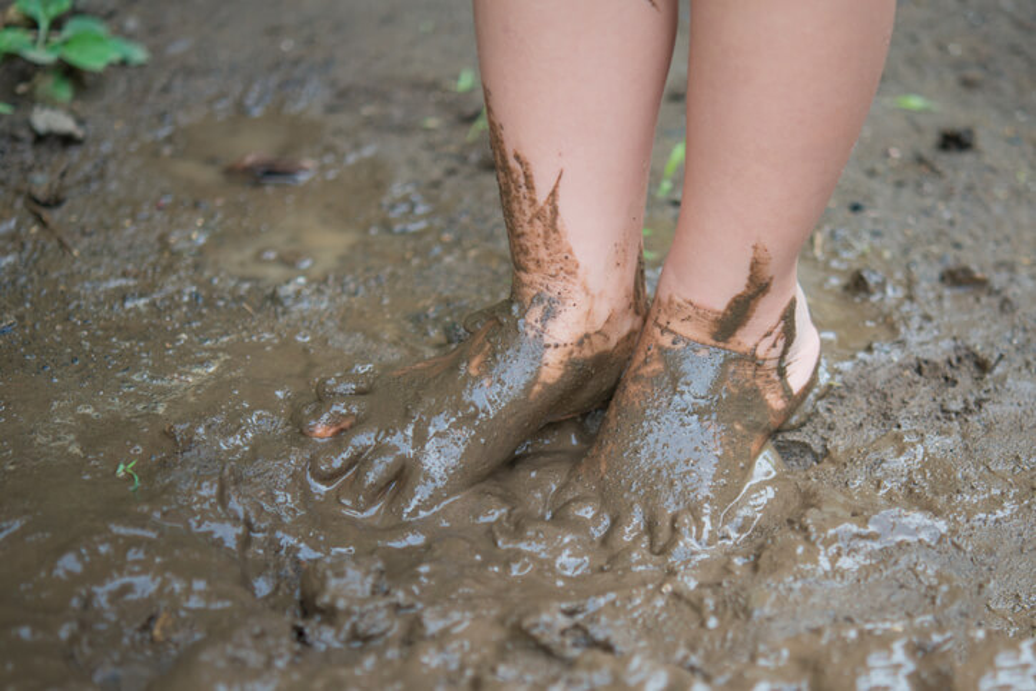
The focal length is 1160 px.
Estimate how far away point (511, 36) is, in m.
0.417
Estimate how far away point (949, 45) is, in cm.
79.5
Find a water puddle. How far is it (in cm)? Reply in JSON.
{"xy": [272, 211], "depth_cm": 62.8}
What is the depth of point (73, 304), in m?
0.544
